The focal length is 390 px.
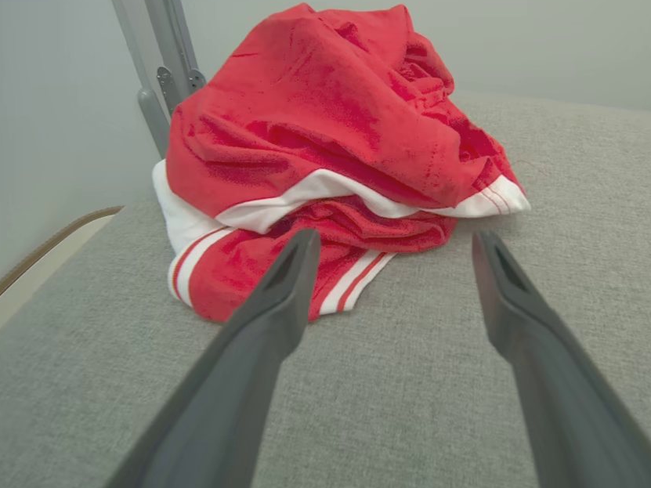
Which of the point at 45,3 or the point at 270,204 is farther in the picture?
the point at 45,3

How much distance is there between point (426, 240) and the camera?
0.709ft

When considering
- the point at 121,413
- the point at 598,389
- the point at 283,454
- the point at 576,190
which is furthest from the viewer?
the point at 576,190

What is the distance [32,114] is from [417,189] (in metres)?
0.602

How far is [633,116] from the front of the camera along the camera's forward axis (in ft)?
1.120

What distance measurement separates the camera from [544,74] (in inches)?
24.66

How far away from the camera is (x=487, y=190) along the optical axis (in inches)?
8.12

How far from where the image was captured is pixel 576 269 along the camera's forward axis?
200mm

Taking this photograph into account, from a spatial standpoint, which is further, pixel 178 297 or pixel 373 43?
pixel 373 43

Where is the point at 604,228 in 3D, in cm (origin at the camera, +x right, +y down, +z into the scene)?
(17.9, -0.9, 21.9)

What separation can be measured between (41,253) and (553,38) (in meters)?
0.886

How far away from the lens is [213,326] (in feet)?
0.684

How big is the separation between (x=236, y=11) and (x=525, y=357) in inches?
33.66

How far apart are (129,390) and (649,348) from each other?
0.819 ft

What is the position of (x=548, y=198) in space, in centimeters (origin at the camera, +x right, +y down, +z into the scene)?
(15.5, -3.1, 24.3)

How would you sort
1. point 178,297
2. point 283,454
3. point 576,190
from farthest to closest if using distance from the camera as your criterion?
point 576,190, point 178,297, point 283,454

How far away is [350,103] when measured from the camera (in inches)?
7.70

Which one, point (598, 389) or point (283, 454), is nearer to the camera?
point (598, 389)

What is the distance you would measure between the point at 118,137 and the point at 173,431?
2.510ft

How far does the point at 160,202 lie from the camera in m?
0.278

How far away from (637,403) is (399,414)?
106 millimetres

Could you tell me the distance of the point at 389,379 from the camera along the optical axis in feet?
0.582

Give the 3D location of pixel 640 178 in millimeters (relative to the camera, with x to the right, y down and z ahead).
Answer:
(237, -48, 249)
